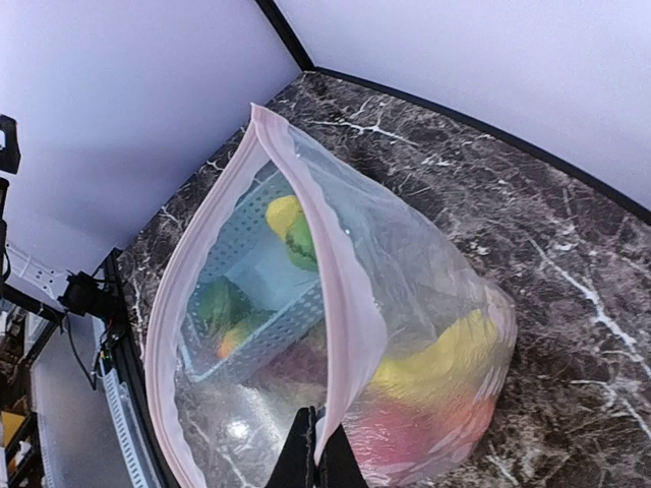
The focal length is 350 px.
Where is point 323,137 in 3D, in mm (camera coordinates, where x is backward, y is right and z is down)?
(-648, 15, -205)

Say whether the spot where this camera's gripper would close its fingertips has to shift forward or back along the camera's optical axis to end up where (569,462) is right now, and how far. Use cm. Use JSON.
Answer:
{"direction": "forward", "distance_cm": 14.4}

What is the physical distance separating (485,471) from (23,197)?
1011 mm

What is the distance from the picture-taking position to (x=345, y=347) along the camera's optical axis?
2.58 inches

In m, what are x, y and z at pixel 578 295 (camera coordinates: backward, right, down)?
(-0.315, 0.297, 0.057)

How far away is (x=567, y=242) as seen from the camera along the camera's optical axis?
1.141 ft

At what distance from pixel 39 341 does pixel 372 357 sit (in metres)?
1.22

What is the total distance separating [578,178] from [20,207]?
3.637 feet

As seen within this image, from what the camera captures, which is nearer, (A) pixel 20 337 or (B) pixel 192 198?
(B) pixel 192 198

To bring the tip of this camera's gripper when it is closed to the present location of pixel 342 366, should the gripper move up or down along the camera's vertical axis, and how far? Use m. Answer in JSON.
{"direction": "up", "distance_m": 0.029}

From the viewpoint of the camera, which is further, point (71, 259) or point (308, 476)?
point (71, 259)

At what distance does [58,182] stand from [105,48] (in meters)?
0.34

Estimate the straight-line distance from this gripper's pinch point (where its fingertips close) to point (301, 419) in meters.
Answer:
0.01

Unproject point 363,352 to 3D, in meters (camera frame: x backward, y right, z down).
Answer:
(-0.068, 0.010, 0.022)

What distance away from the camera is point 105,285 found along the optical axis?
76.4cm

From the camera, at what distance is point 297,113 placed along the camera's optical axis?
736 millimetres

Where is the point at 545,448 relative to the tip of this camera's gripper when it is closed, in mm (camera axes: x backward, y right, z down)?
(-164, 232, 155)

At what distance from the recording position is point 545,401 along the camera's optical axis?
28.3cm

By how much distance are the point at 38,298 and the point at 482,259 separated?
1.06 m

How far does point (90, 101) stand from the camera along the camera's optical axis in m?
0.63

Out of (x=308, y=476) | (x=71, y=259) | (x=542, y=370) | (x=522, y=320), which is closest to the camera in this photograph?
(x=308, y=476)

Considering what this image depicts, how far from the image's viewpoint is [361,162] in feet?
1.86

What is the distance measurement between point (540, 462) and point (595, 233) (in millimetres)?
272

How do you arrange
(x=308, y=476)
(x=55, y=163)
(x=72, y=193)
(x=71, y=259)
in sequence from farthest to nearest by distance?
(x=71, y=259), (x=72, y=193), (x=55, y=163), (x=308, y=476)

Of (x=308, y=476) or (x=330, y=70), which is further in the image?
(x=330, y=70)

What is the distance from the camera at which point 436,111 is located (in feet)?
1.80

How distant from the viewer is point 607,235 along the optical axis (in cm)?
32.3
